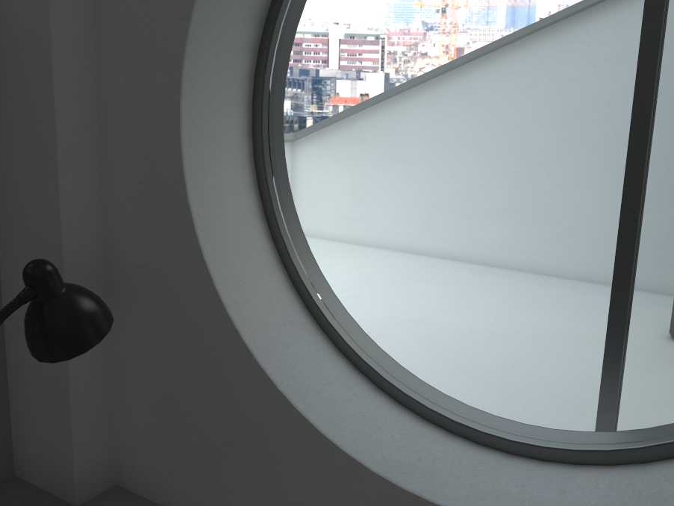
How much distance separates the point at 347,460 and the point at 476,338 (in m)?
18.9

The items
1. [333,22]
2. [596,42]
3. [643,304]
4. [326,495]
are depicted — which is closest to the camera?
[326,495]

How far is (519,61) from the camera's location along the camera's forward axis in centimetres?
2029

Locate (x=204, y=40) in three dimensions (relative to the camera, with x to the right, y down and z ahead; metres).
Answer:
(-0.31, -0.50, 1.54)

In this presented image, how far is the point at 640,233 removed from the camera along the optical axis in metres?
33.1

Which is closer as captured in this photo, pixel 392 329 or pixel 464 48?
pixel 392 329

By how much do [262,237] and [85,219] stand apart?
0.45 m

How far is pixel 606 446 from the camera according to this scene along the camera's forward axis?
56.2 inches

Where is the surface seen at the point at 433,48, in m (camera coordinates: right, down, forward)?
(4.64, -9.84, 31.45)

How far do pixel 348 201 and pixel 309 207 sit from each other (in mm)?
1314

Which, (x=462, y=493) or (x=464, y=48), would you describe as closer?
(x=462, y=493)

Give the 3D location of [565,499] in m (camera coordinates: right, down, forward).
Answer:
(0.46, 0.49, 1.33)

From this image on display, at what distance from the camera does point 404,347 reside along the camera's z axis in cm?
1987

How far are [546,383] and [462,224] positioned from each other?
5.68 metres

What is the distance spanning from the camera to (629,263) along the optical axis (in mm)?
17561

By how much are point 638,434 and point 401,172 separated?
1040 centimetres

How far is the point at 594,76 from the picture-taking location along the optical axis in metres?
19.7

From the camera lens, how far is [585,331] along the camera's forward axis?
63.2 feet

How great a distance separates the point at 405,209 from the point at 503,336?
519cm

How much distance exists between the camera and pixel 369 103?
21454mm

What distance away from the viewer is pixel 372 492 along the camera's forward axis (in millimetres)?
1440

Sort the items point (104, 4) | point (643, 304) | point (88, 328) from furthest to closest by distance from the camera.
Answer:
1. point (643, 304)
2. point (104, 4)
3. point (88, 328)

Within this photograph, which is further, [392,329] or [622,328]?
[392,329]
